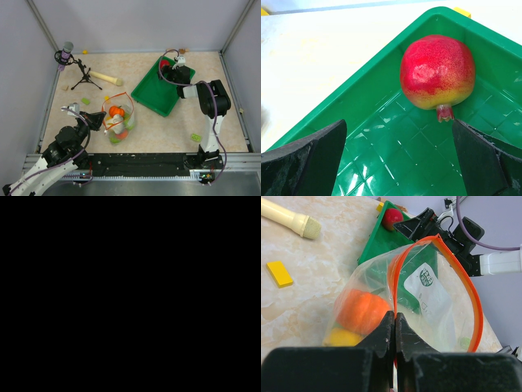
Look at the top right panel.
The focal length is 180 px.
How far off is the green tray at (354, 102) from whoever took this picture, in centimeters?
approx. 19.5 centimeters

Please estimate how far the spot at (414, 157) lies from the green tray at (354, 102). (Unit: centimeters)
approx. 8.8 centimeters

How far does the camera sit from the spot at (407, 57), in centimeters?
approx. 16.1 centimeters

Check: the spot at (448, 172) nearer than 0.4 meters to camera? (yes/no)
yes

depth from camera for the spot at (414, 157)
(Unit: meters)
approx. 0.184 meters

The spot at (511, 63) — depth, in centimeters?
approx. 14.1 centimeters

